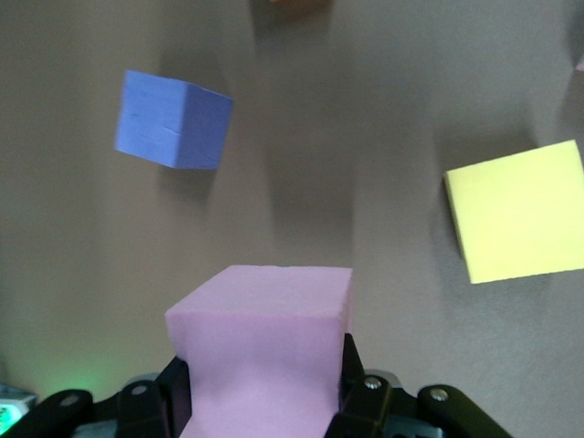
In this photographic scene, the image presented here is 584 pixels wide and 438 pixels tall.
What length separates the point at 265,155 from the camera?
11.43 inches

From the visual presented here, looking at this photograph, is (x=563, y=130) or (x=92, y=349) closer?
(x=563, y=130)

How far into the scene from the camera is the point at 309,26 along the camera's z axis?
26.6 cm

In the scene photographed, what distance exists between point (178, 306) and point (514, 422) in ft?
0.835

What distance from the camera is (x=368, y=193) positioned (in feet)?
0.865

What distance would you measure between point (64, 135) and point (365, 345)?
0.369 meters

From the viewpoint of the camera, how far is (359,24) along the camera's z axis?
253mm

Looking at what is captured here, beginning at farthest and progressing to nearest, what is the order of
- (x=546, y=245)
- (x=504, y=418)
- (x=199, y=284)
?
1. (x=199, y=284)
2. (x=504, y=418)
3. (x=546, y=245)

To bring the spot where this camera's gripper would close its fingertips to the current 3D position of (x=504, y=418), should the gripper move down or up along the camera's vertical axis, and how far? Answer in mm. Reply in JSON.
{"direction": "down", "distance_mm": 79}

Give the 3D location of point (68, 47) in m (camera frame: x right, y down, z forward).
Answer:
(-0.231, -0.177, 0.359)

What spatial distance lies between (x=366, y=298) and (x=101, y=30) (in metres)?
0.352

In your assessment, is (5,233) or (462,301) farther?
(5,233)

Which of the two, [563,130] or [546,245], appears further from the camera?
[563,130]

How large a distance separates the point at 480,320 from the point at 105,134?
372mm

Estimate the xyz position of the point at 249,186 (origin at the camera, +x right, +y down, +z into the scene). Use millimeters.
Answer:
(-38, -28, 299)

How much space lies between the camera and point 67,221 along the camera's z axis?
0.386 metres

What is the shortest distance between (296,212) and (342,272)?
0.435 feet

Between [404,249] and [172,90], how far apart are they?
0.658 ft

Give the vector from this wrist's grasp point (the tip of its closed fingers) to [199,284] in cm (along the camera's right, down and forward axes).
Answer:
(-7.7, 0.0, 16.5)

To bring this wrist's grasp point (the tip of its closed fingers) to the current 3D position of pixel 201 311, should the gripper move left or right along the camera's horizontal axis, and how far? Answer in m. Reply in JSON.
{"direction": "left", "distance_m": 0.020}

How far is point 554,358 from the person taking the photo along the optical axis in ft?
0.758

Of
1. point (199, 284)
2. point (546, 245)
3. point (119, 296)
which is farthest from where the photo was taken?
point (119, 296)

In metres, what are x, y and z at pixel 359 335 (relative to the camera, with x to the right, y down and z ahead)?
(0.052, 0.091, 0.277)

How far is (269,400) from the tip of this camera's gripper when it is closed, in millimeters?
48

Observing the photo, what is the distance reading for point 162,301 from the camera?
348 mm

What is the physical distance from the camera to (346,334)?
0.151 meters

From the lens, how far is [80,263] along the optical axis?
0.385 meters
